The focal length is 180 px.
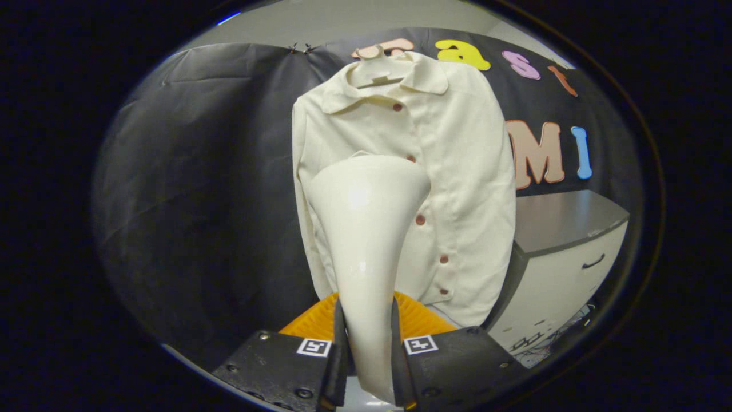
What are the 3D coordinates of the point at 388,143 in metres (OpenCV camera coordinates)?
(0.022, -0.096, 0.218)

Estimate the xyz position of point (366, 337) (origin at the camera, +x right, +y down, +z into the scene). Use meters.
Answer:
(-0.003, 0.094, 0.091)

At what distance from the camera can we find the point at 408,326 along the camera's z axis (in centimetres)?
8.0

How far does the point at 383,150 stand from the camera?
0.219m

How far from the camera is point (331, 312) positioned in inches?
3.84

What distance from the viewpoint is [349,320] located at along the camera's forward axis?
0.097 metres

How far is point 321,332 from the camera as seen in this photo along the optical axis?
0.245 feet

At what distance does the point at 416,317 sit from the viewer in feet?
0.292

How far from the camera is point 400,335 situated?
2.75 inches

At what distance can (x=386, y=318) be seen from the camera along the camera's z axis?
98mm
